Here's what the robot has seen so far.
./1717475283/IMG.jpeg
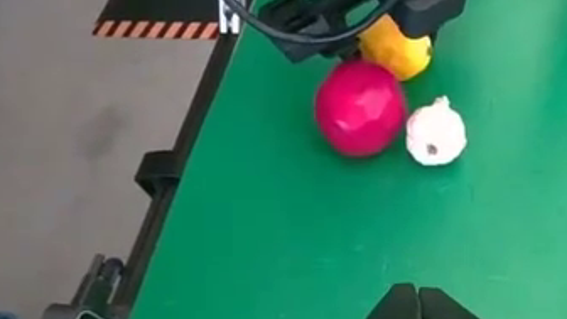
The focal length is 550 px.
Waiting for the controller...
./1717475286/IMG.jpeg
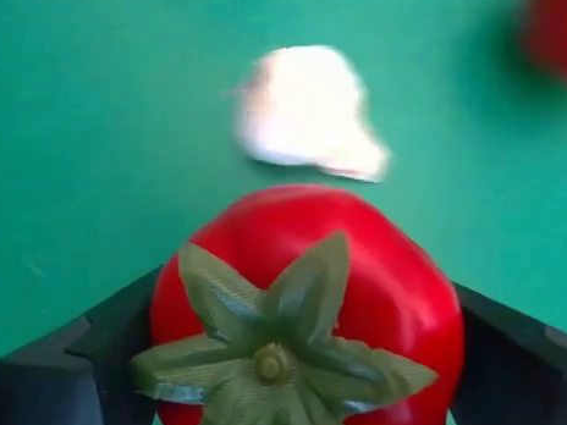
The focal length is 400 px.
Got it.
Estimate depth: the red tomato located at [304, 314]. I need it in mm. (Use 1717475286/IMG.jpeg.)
59 mm
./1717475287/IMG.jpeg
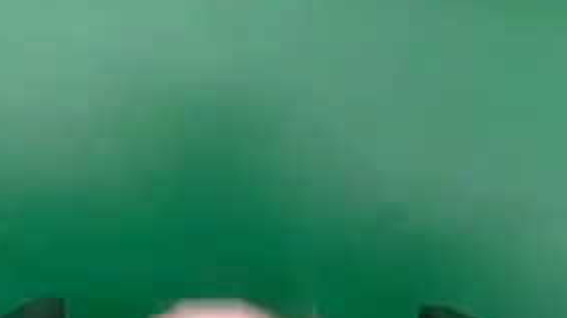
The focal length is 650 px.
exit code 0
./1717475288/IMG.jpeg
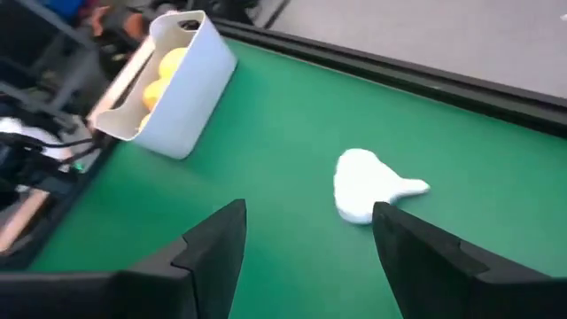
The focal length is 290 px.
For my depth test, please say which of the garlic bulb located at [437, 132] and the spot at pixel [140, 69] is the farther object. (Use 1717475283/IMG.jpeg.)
the spot at pixel [140, 69]
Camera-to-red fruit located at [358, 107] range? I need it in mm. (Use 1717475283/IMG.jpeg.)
381 mm
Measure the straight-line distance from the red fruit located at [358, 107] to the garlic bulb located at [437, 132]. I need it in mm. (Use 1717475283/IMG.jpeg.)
58 mm
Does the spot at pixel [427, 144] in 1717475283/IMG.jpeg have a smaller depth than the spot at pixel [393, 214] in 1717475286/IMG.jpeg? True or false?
false
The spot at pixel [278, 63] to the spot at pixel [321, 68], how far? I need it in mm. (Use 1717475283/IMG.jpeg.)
39 mm
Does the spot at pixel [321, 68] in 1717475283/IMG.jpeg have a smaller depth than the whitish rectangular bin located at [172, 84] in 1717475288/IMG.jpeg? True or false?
false
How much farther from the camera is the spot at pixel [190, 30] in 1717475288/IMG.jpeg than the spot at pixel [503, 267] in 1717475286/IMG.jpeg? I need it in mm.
242 mm
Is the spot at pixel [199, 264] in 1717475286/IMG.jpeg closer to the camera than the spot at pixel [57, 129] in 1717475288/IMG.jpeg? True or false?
true
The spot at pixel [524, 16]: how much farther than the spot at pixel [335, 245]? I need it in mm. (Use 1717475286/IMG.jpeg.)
92 mm
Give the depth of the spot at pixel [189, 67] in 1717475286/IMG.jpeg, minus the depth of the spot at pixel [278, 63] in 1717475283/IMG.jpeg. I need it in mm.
-323 mm
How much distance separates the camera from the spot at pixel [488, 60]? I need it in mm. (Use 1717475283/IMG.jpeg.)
446 mm
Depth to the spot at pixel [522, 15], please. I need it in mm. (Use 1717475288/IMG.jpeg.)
803 mm
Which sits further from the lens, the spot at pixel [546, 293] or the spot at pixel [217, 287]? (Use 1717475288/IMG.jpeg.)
the spot at pixel [217, 287]
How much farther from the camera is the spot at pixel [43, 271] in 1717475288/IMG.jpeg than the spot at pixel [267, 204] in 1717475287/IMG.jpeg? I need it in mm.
330 mm
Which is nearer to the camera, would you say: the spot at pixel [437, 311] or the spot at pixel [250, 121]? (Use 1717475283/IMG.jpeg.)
the spot at pixel [437, 311]
